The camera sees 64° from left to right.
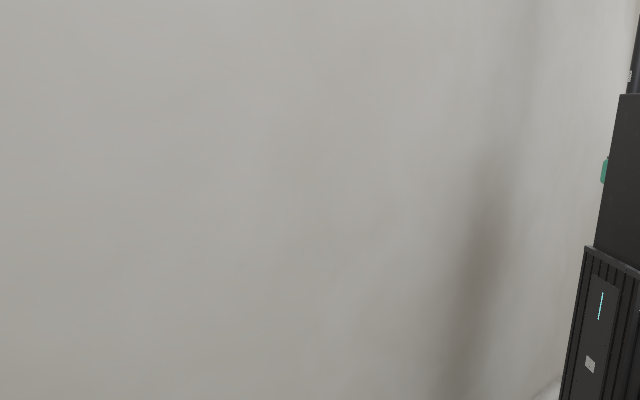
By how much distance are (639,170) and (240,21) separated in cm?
108.5

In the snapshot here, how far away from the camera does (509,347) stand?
2043 millimetres

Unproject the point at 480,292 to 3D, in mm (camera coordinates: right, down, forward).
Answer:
(551, 318, 1762)

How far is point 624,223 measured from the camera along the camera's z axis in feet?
4.506

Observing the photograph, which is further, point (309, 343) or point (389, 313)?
point (389, 313)

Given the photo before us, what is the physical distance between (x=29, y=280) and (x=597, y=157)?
7.894 feet

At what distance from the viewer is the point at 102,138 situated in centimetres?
75.4

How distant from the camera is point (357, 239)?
48.26 inches

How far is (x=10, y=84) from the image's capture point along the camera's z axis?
659mm

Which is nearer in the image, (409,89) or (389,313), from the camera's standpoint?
(409,89)

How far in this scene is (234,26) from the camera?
0.879 m

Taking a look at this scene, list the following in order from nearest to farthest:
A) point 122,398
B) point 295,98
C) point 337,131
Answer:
1. point 122,398
2. point 295,98
3. point 337,131

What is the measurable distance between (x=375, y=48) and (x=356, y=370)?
79.8 centimetres

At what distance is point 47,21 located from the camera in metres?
0.676

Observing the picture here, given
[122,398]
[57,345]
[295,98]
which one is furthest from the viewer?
[295,98]

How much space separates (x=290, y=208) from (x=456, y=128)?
642 mm

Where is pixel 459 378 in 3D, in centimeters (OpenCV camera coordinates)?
(48.1, 61.5, 176.8)

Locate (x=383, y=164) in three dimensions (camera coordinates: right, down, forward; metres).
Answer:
(0.154, -0.086, 1.245)

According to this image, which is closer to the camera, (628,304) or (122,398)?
(122,398)

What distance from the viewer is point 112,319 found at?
0.817 metres

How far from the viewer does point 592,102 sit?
7.245 feet

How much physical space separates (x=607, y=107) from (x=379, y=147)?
5.481ft

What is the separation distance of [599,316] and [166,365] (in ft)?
3.848
